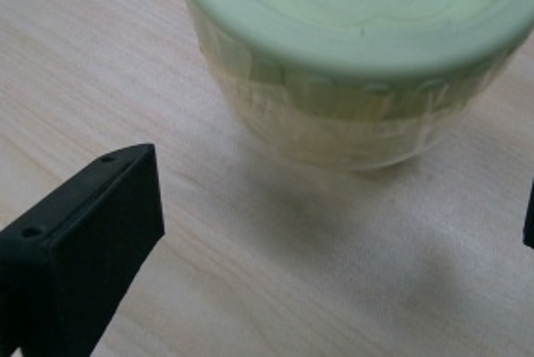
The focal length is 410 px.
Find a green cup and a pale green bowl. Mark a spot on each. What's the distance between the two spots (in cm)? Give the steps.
Green cup: at (368, 8), depth ≈ 8.2 cm
Pale green bowl: at (346, 90), depth ≈ 7.0 cm
Difference across the image ≈ 1.9 cm
Depth difference = 8.2 − 7.0 = 1.2 cm
Total distance = √(difference across the image² + depth difference²) = √(1.9² + 1.2²) = 2.2 cm
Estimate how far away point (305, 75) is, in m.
0.070
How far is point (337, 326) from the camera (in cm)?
12.0
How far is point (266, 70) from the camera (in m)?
0.072
